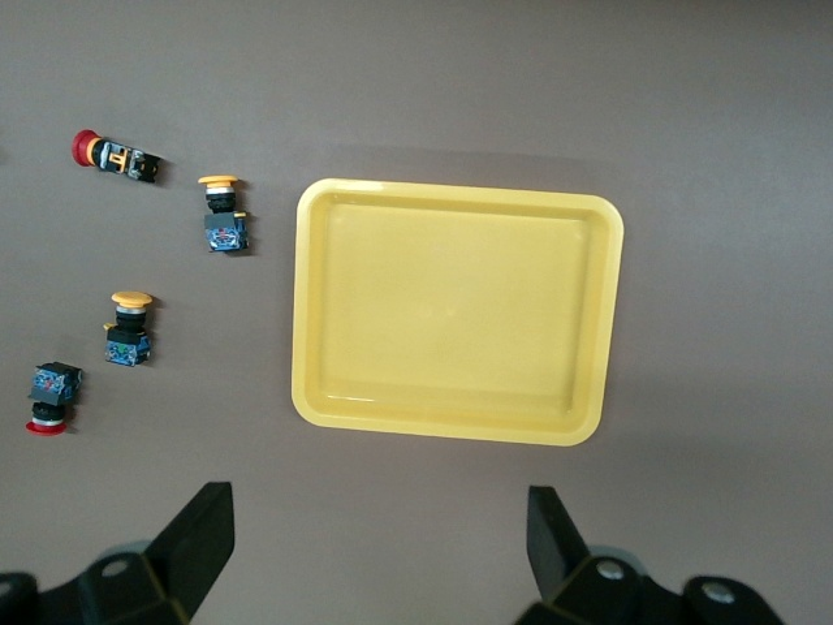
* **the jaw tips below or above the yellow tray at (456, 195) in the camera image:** below
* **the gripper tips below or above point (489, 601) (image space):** above
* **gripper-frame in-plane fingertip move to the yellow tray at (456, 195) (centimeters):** right by 5.1, then up by 13.9
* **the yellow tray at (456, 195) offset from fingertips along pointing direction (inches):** 14.6
